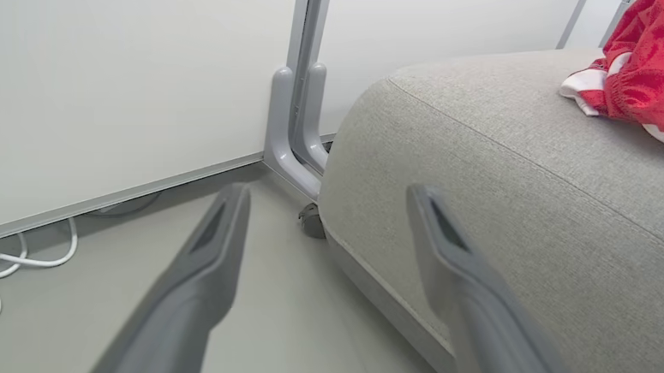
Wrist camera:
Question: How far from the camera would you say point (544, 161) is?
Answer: 362 mm.

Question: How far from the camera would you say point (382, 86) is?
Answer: 496 mm.

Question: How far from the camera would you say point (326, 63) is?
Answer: 763 mm.

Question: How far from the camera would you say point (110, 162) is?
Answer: 579 mm.

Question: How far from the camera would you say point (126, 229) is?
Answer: 665 mm.

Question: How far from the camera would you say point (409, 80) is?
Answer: 480 mm.

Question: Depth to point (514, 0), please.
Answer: 1052 mm.

